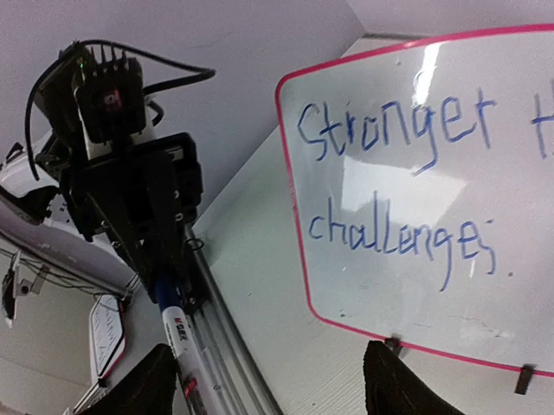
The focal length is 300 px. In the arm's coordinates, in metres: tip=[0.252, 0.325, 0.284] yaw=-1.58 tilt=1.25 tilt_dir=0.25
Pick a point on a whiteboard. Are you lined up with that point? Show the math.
Whiteboard: pixel (418, 143)
Going straight down, the gripper lands at: (426, 379)
Offset right in the picture ≈ 0.076 m (measured in the arm's xy plane; from this camera angle, the point appears left of the landing spot)
Offset up in the picture ≈ 0.162 m
Picture right, in the arm's axes = (cos(yaw), sin(yaw)) = (cos(-1.58), sin(-1.58)) = (-0.009, -1.000)
Picture up, in the arm's axes = (-sin(yaw), cos(yaw)) = (1.000, -0.009)
Move = offset right × picture right + offset up × picture up = 0.076 × (-0.009, -1.000) + 0.162 × (1.000, -0.009) = (0.161, -0.077) m
Goal = tip + move = (0.252, 0.325) + (0.161, -0.077) = (0.413, 0.248) m
Distance to move = √(0.161² + (-0.077)²) = 0.178 m
Lined up (within 0.02 m)? 0.178 ≥ 0.02, so no
